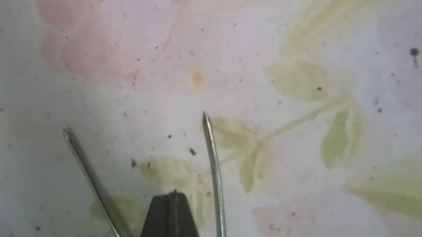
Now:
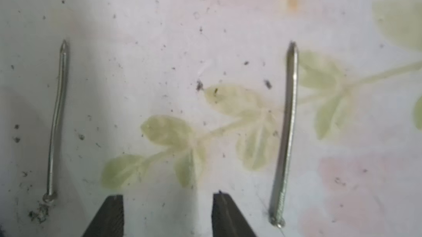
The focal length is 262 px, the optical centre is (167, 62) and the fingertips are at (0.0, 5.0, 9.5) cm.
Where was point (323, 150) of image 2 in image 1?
[253, 202]
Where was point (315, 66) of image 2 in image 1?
[228, 129]
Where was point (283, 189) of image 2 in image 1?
out of view
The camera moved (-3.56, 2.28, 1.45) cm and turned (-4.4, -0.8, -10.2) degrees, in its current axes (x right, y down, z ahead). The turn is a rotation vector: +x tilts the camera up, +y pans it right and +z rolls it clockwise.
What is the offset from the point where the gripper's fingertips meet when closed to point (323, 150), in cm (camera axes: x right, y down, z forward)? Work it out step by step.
Same point in image 1: (253, 202)
Lens distortion: small
Without the rotation = (253, 202) rotated by (4.4, 0.8, 10.2) degrees = (230, 190)
Shift in x = 230 − 323 = -93 px
Pixels from centre = 230 − 167 = 63 px
Depth = (focal length × move right − pixels from centre × move ahead) ÷ shift = (262 × (-3.56) − 63 × 1.45) ÷ (-93) = (-932.72 − 91.35) ÷ (-93) = -1024.07 ÷ (-93) = 11.0 cm
Right of the camera ≈ 6.5 cm
Down from the camera ≈ 3.5 cm
From the fingertips = (right, down, depth) − fingertips = (6.5, 3.5, 11.0) − (0.0, 5.0, 9.5) = (6.5, -1.5, 1.5) cm
Between the fingers? no
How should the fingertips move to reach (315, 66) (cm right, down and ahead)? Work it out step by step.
Same point in image 1: (228, 129)
Lens distortion: small
Without the rotation = (228, 129) rotated by (4.4, 0.8, 10.2) degrees = (220, 118)
Shift in x = 220 − 315 = -95 px
Pixels from centre = 220 − 167 = 53 px
Depth = (focal length × move right − pixels from centre × move ahead) ÷ shift = (262 × (-3.56) − 53 × 1.45) ÷ (-95) = (-932.72 − 76.85) ÷ (-95) = -1009.57 ÷ (-95) = 10.6 cm
Right of the camera = (x − centre x) × depth ÷ focal length = (315 − 167) × 10.6 ÷ 262 = 6.0 cm
Down from the camera = (y − centre y) × depth ÷ focal length = (66 − 62) × 10.6 ÷ 262 = 0.2 cm
From the fingertips = (right, down, depth) − fingertips = (6.0, 0.2, 10.6) − (0.0, 5.0, 9.5) = (6.0, -4.8, 1.1) cm
Between the fingers? no
